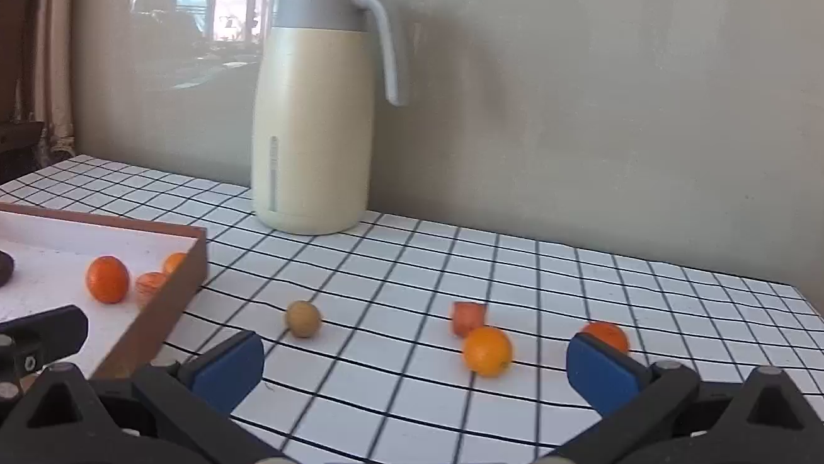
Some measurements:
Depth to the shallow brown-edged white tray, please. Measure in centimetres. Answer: 33.5 centimeters.
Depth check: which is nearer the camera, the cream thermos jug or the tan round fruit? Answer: The tan round fruit.
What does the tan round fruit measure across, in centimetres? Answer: 2.9 centimeters.
